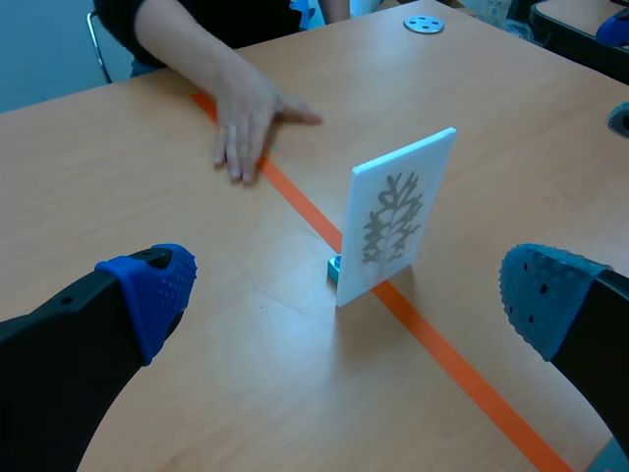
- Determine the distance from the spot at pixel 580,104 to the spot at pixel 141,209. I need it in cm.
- In the real scene, the spot at pixel 580,104 and the spot at pixel 141,209 are separated by 63.4 centimeters, point to point.
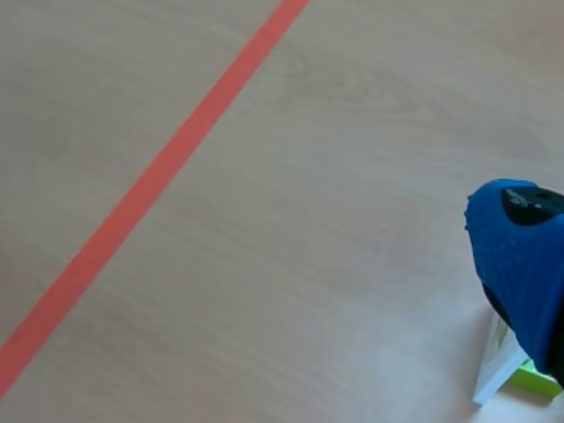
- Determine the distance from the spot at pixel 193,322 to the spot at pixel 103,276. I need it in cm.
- In the real scene, the spot at pixel 193,322 and the spot at pixel 103,276 are separated by 6.3 centimeters, point to point.
